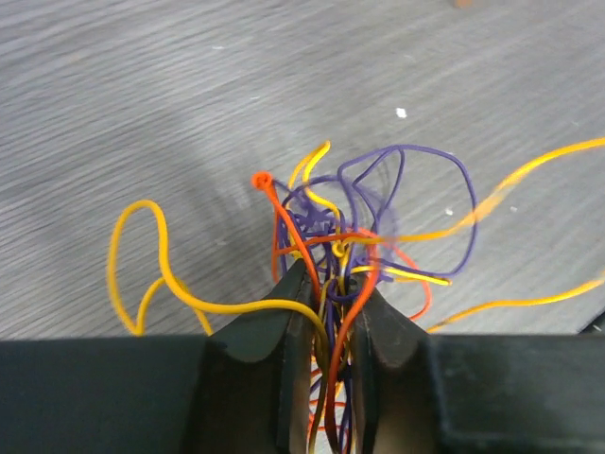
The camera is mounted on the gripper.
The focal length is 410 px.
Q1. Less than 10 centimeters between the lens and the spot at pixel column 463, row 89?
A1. no

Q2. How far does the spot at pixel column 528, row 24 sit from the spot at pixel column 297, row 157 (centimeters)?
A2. Around 17.3 centimeters, point to point.

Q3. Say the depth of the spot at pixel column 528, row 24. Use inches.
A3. Approximately 9.3 inches.

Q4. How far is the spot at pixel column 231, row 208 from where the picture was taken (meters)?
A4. 0.190 meters or so.

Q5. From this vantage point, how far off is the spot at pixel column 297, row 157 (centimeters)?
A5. Approximately 19.8 centimeters.

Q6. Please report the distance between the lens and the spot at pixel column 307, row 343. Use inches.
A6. It's 4.1 inches away.

